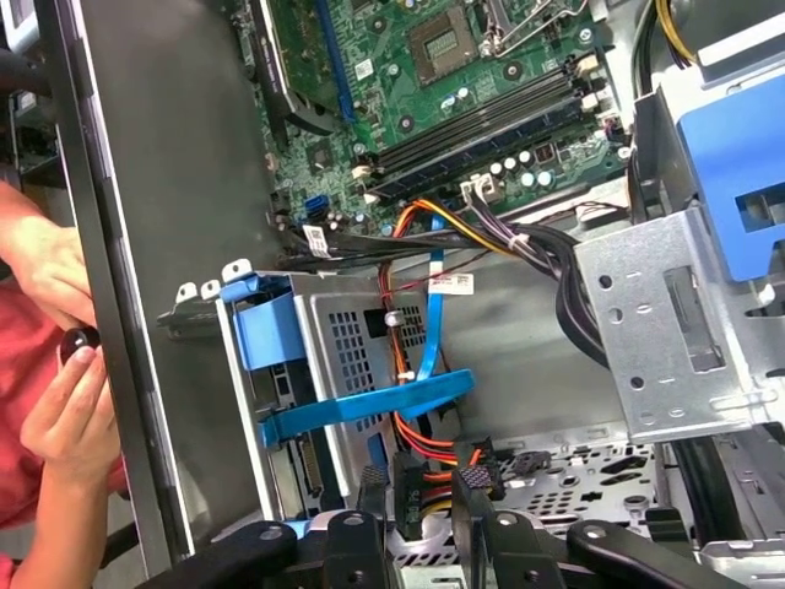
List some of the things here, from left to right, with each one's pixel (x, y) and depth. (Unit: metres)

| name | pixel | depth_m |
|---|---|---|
| black cable bundle | [345, 250] | 0.280 |
| green motherboard | [394, 76] | 0.334 |
| black cable bundle | [550, 250] | 0.235 |
| black cable bundle | [639, 211] | 0.207 |
| black cable bundle | [642, 60] | 0.260 |
| black cable bundle | [709, 492] | 0.147 |

